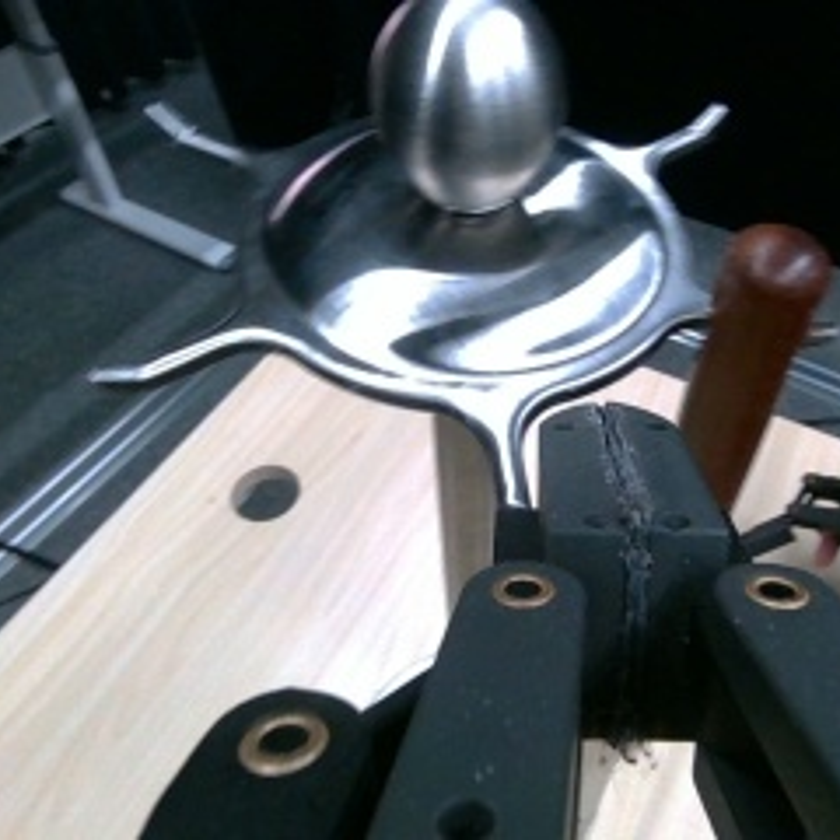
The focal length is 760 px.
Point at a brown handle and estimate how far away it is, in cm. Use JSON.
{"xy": [747, 351], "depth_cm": 13.3}
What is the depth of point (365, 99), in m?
1.56
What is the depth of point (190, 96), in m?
2.13
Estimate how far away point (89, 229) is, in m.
1.75
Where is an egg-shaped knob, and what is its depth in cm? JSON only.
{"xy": [470, 106], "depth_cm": 11.1}
